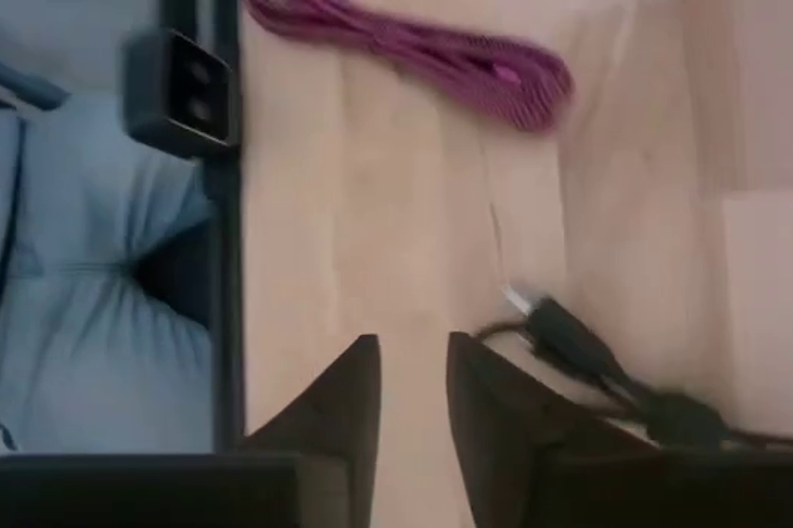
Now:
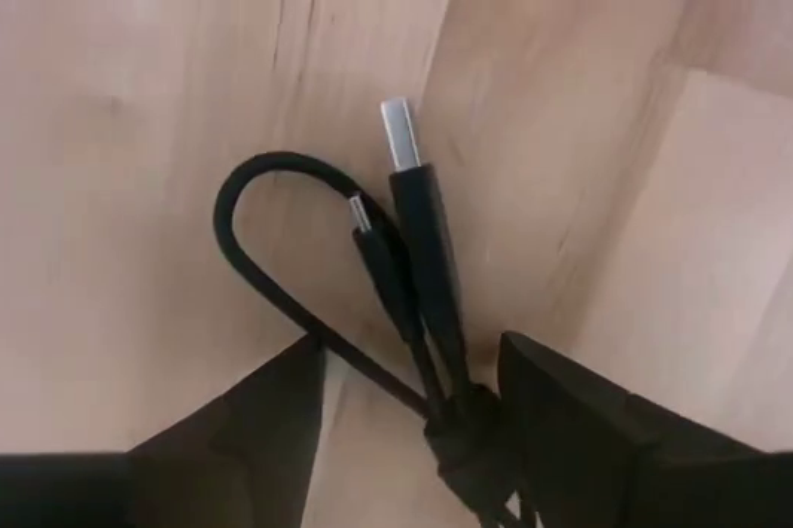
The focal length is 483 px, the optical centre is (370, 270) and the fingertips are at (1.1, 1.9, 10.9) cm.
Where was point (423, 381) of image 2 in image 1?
[618, 404]
